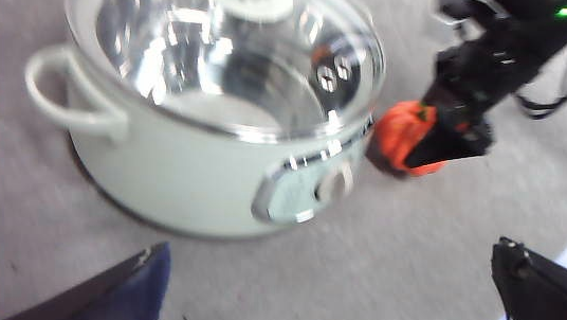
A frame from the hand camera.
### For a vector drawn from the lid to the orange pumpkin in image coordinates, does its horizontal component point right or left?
right

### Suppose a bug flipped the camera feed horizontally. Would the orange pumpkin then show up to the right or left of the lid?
left

